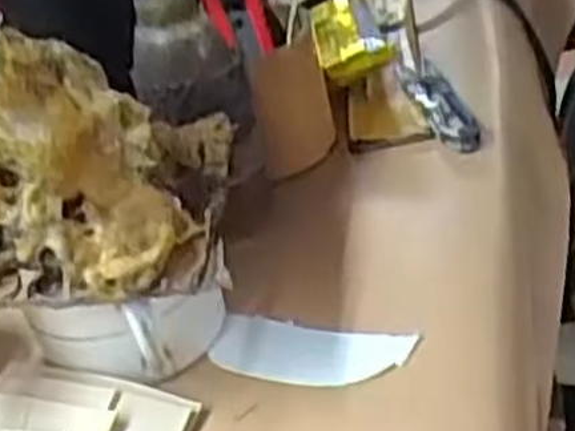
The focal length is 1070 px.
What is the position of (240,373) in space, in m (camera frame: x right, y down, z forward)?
(-0.020, 0.068, 0.462)

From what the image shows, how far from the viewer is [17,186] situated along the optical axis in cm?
42.9

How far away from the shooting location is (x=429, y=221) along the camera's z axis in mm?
532

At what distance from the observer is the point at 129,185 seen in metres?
0.427

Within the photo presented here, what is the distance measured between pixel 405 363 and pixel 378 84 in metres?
0.239

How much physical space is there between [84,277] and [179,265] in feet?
0.125

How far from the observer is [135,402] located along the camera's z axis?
0.443 metres

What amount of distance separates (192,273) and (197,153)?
0.273 feet

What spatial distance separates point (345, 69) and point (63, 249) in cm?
24.2

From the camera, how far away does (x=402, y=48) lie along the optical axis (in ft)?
2.193

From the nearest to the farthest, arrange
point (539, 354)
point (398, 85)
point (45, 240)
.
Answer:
point (45, 240) → point (539, 354) → point (398, 85)

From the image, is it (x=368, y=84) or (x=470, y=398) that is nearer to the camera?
(x=470, y=398)

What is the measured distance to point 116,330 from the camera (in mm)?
448

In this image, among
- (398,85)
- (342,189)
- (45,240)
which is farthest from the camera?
(398,85)

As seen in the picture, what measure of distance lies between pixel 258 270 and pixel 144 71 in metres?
0.107

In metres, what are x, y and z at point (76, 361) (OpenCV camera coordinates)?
(-0.090, 0.062, 0.464)

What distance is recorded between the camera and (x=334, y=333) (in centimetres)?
46.5

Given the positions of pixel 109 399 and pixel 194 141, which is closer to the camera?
pixel 109 399

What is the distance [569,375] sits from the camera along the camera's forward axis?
2.018 ft

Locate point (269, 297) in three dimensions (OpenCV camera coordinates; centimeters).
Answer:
(-0.8, 3.8, 49.5)

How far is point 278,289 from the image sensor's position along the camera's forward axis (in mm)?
498

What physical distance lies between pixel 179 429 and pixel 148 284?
0.068m

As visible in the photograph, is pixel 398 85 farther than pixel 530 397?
Yes
